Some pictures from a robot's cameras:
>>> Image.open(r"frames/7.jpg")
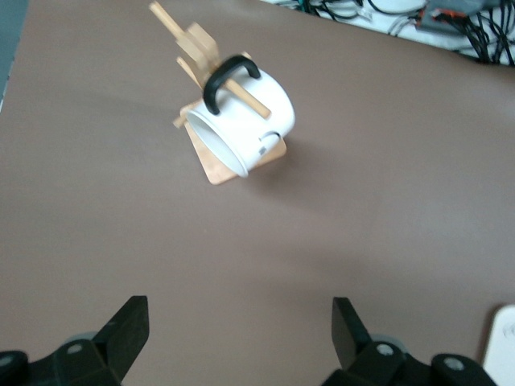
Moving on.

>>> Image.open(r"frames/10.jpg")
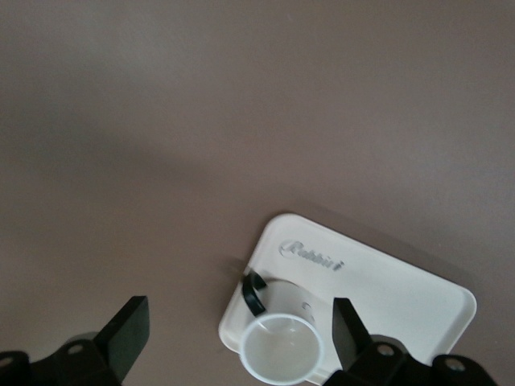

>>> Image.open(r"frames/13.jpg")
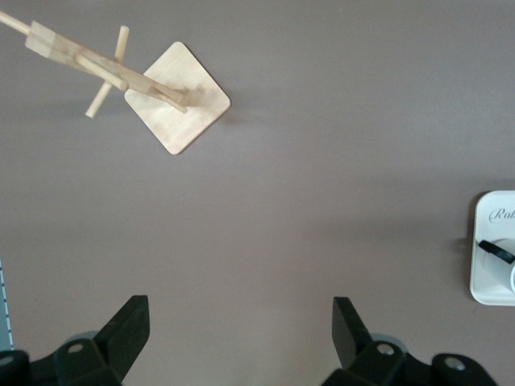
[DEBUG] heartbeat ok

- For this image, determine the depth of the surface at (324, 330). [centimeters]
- approximately 65.1 cm
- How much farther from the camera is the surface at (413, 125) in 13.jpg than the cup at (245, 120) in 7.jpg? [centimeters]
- 26.6 cm
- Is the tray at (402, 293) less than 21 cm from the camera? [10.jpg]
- no
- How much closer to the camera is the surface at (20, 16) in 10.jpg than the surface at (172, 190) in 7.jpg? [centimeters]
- 24.4 cm
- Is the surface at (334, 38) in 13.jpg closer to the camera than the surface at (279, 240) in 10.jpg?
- no
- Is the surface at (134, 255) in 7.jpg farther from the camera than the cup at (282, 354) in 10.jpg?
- yes
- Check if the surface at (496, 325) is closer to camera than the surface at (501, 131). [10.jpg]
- no
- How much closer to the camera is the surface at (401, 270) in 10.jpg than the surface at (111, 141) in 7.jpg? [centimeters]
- 19.9 cm
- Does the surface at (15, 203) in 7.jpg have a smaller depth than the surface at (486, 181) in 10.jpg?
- no
